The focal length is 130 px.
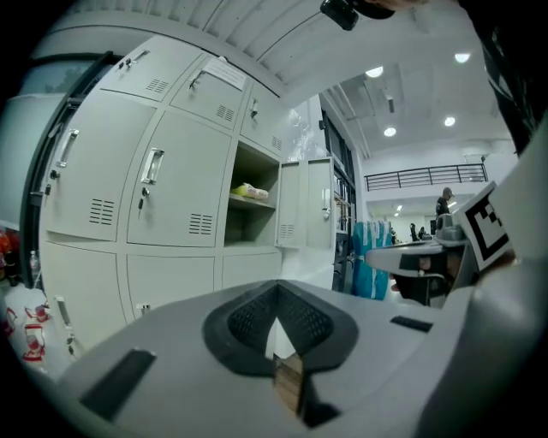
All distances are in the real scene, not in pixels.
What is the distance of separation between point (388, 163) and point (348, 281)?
6.69 m

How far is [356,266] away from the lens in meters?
1.33

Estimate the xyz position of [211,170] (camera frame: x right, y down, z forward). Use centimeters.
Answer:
(-21.4, -16.0, 39.2)

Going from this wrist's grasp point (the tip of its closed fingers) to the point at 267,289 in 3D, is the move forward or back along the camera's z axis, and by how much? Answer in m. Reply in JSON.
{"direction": "back", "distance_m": 0.018}

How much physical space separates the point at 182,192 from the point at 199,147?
0.539ft

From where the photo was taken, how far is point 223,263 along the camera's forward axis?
412mm

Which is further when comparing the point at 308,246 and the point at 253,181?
the point at 253,181

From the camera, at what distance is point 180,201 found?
0.33 m

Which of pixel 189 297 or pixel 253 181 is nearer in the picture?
pixel 189 297

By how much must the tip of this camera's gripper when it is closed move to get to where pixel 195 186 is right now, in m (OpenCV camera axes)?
(-0.254, -0.154, 0.247)

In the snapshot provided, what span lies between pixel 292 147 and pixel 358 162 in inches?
226.08

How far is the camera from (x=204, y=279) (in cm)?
36.1

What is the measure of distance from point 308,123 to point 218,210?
7.154 ft

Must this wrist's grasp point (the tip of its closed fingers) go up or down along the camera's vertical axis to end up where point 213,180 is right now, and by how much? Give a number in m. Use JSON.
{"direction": "up", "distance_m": 0.182}

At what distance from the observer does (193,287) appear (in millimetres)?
334

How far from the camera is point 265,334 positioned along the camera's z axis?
0.08 m

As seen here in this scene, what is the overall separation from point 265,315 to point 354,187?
5647mm

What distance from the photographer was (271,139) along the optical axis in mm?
593

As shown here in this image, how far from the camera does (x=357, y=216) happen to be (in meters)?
4.75

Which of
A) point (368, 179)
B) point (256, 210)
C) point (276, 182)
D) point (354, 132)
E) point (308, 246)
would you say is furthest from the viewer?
point (368, 179)

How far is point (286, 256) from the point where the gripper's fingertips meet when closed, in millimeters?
554

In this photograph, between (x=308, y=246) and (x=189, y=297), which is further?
(x=308, y=246)

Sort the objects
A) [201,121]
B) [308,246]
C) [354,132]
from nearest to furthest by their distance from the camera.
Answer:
1. [201,121]
2. [308,246]
3. [354,132]

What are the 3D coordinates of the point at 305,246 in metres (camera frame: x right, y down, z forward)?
(0.128, 0.122, 0.532)

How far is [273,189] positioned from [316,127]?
2.06m

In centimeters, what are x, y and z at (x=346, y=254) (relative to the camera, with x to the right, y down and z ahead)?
(96.0, 49.1, 157.8)

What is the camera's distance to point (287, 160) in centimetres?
67.1
